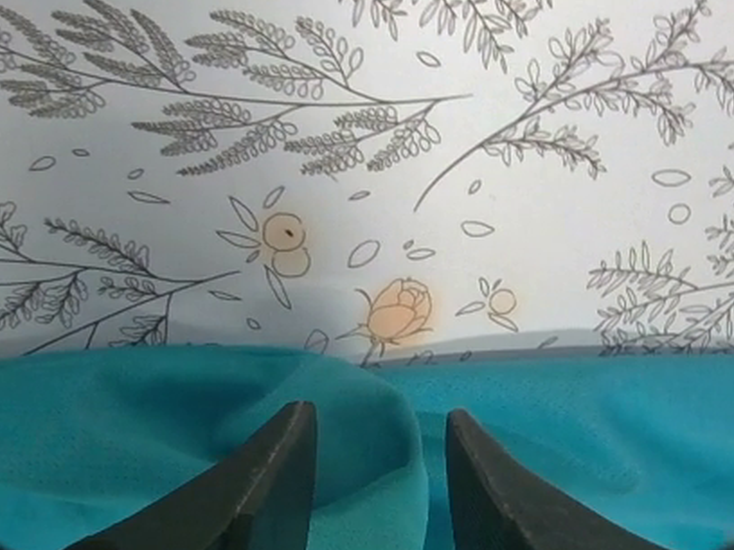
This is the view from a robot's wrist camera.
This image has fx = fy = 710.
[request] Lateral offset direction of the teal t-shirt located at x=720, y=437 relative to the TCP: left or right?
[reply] right
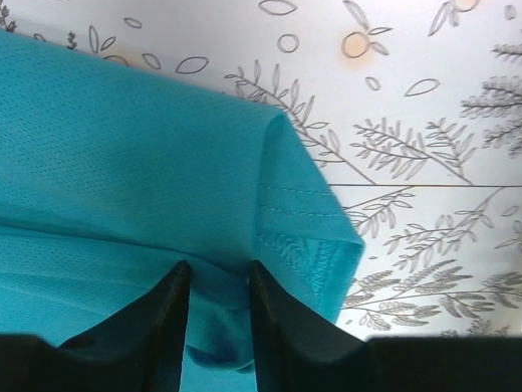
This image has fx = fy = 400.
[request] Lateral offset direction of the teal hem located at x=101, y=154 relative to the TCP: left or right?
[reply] left
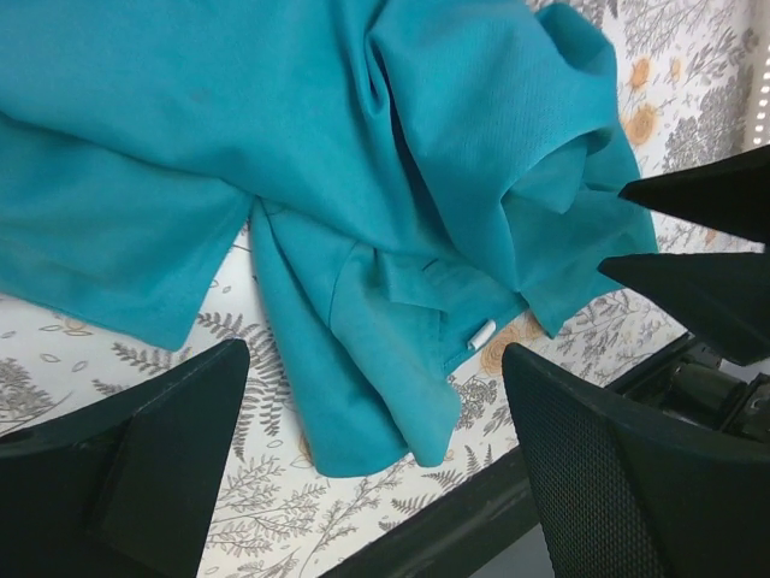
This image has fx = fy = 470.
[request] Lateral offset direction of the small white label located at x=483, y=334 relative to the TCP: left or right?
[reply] right
